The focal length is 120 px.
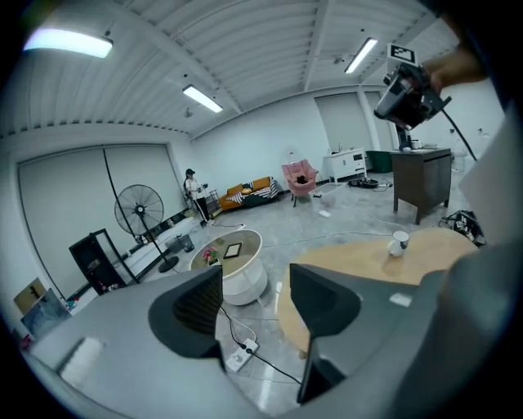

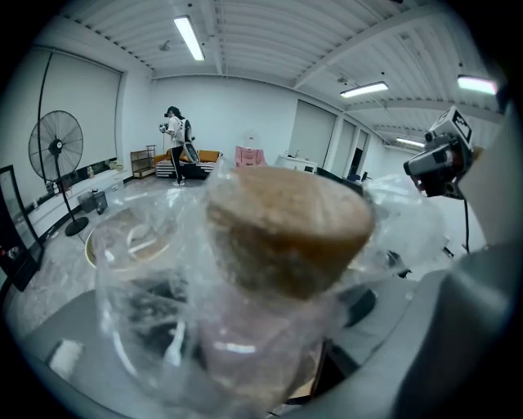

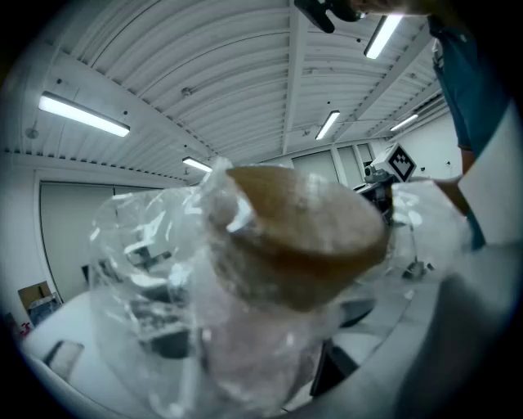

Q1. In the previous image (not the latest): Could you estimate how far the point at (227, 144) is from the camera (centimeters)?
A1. Depth: 308 centimetres.

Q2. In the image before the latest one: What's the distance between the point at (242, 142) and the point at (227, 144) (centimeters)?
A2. Somewhere around 42 centimetres.

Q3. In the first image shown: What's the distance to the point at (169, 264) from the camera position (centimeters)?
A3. 172 centimetres.

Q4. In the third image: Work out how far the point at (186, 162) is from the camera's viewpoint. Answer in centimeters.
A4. 227 centimetres.

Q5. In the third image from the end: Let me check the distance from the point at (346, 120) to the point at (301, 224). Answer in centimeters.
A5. Approximately 375 centimetres.

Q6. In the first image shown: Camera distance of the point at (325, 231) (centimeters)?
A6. Looks like 142 centimetres.

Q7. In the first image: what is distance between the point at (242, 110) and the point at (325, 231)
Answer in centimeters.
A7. Around 371 centimetres.

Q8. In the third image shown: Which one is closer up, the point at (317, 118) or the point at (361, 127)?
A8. That would be the point at (317, 118).

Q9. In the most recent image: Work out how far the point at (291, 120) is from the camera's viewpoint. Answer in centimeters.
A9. Depth: 216 centimetres.

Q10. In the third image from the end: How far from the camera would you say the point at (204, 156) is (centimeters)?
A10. That's 380 centimetres.

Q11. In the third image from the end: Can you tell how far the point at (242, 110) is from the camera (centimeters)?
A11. Its depth is about 301 centimetres.

